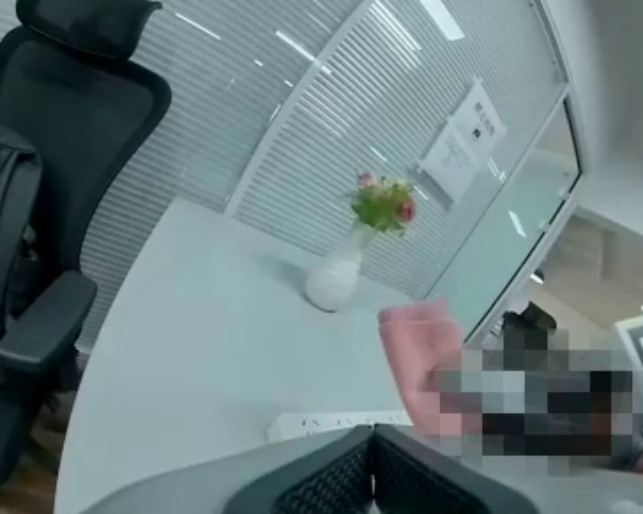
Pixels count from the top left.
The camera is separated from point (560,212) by 67.9 inches.
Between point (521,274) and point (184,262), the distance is 91.8 inches.
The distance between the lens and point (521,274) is 71.8 inches.
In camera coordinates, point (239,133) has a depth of 31.3 inches.
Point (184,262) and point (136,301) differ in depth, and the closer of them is point (136,301).
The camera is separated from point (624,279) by 112.7 inches.
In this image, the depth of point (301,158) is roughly 34.9 inches.
